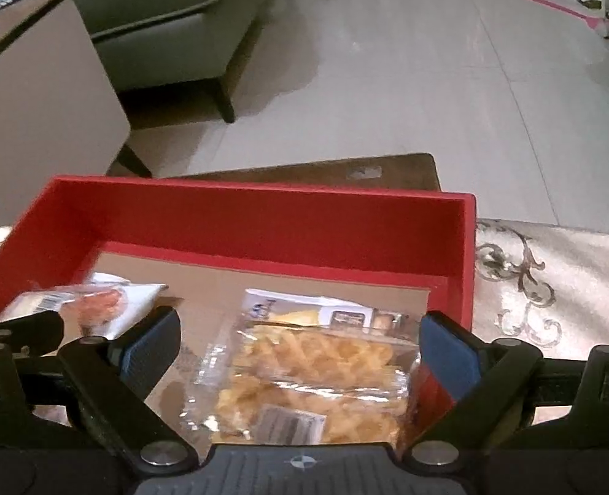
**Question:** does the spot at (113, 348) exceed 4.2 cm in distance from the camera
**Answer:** Yes.

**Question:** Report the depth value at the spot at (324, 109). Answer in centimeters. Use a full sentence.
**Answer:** Measured from the camera, the spot at (324, 109) is 88.0 cm away.

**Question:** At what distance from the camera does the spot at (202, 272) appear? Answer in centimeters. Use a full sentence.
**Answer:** The estimated depth of the spot at (202, 272) from the camera is 29.7 cm.

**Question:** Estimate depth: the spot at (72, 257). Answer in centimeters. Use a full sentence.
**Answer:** The spot at (72, 257) appears at a camera distance of 31.1 cm.

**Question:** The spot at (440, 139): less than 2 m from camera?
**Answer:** Yes.

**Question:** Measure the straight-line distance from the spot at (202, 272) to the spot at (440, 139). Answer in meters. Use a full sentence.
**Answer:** A string stretched from the spot at (202, 272) to the spot at (440, 139) would measure 0.594 m.

